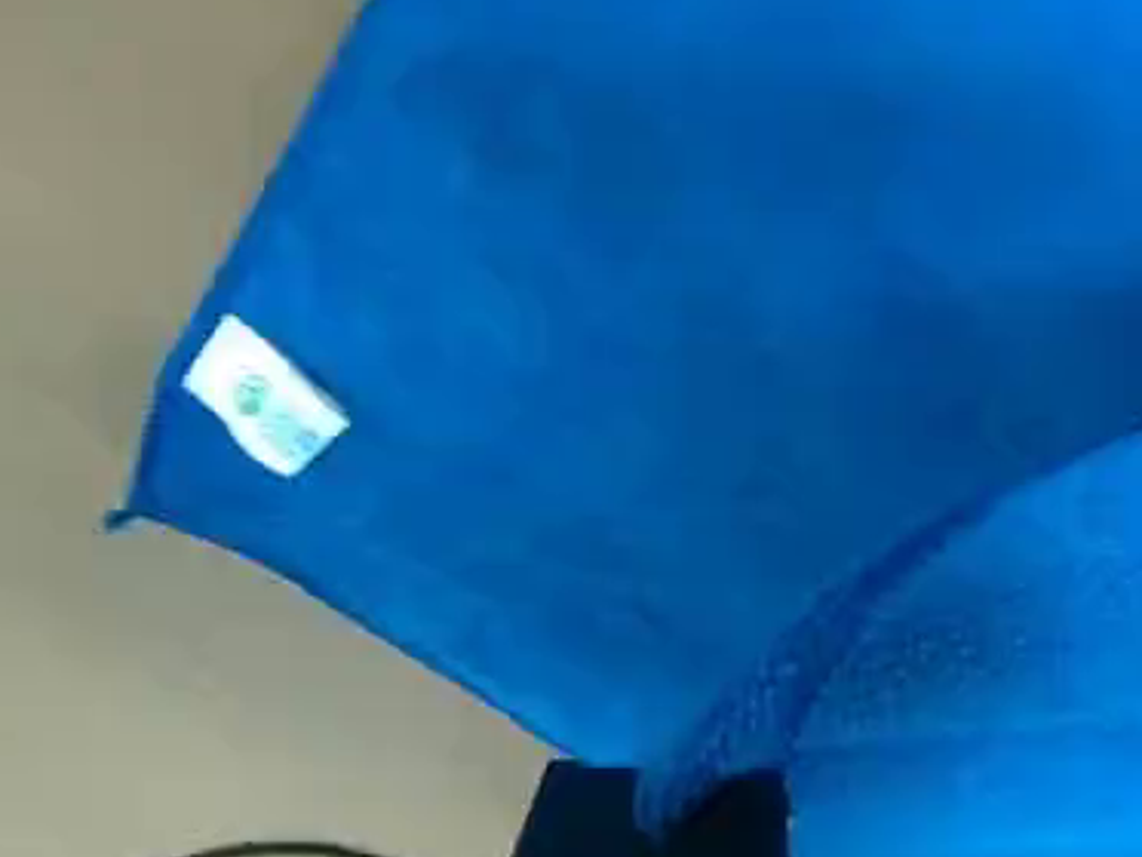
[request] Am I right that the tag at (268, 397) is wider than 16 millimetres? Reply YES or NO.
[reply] YES
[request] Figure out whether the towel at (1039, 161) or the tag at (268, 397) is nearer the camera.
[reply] The towel
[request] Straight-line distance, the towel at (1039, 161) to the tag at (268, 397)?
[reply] 175 millimetres
